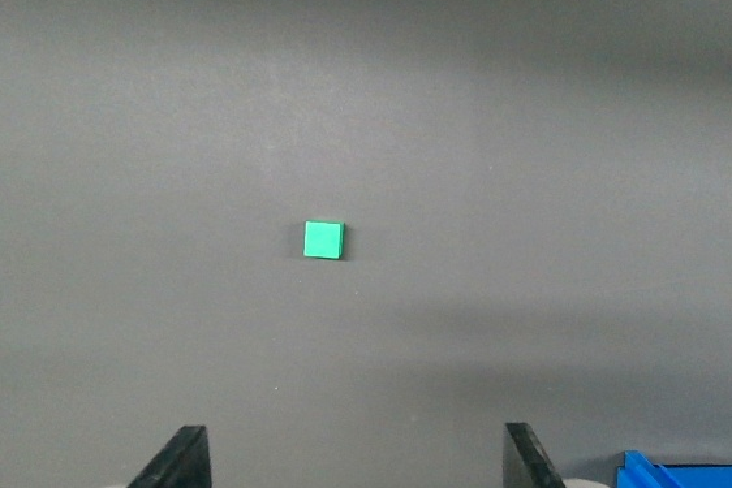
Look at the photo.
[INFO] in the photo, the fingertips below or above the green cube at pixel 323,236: below
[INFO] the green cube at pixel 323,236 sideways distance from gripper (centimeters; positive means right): -6
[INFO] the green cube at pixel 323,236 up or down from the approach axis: up
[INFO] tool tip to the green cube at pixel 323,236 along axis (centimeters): 37
